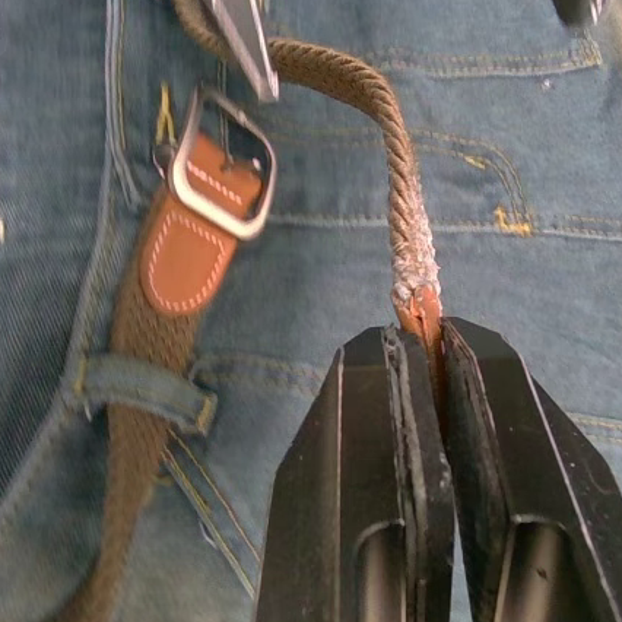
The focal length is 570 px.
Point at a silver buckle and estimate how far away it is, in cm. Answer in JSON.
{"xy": [237, 227], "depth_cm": 18.9}
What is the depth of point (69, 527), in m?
0.17
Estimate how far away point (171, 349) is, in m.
0.18
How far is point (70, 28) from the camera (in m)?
0.20
